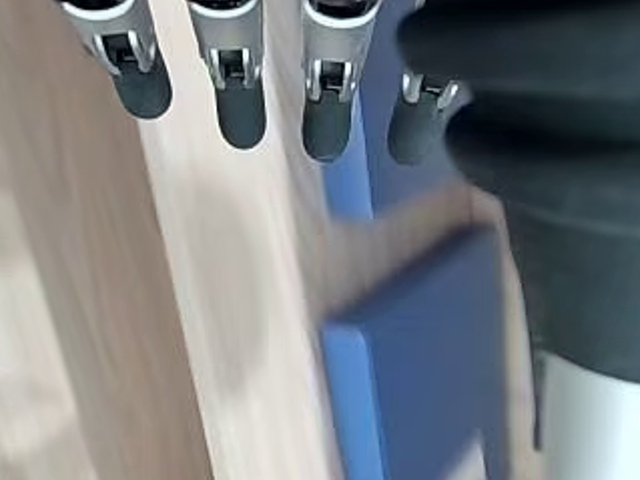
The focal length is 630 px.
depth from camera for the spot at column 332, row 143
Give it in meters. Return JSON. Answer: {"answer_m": 0.189}
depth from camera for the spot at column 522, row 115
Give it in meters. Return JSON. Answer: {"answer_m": 0.064}
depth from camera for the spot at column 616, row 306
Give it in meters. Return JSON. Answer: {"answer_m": 0.064}
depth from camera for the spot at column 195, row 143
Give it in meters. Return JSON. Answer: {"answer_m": 0.324}
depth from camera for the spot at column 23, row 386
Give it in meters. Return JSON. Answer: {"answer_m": 0.626}
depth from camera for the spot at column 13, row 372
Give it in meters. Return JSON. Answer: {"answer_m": 0.618}
